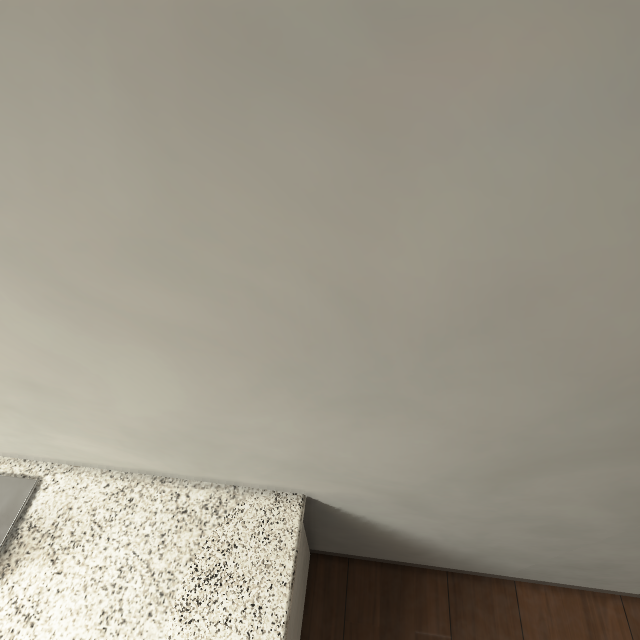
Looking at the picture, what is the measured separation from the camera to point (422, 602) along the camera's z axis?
1637mm

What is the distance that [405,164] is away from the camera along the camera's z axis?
30.4 cm

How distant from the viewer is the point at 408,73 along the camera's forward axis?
25.6 centimetres

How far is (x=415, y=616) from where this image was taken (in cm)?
160.9

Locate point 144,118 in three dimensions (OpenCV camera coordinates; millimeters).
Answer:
(-133, -153, 301)

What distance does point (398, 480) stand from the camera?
2.860 feet

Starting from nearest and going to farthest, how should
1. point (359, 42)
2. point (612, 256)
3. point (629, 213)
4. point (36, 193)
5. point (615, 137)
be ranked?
point (359, 42)
point (615, 137)
point (629, 213)
point (612, 256)
point (36, 193)

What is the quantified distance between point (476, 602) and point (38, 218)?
1995mm

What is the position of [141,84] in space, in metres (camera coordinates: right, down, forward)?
(-0.127, -0.167, 0.282)

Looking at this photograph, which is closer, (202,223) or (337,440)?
(202,223)

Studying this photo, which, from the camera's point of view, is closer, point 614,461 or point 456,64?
point 456,64

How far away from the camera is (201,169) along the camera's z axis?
33.0 cm

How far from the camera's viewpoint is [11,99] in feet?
0.993

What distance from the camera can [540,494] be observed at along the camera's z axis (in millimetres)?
831

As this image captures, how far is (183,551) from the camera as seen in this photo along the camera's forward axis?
3.180 feet

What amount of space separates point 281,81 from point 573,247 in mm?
275

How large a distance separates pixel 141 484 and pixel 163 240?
0.912m

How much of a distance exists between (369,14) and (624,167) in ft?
0.686

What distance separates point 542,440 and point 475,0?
0.618m

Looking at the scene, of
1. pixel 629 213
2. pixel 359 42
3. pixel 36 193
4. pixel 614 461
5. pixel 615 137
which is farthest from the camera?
pixel 614 461

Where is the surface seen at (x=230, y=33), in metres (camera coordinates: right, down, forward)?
(-0.057, -0.181, 0.251)

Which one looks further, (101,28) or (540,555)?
(540,555)

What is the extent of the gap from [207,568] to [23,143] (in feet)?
3.154
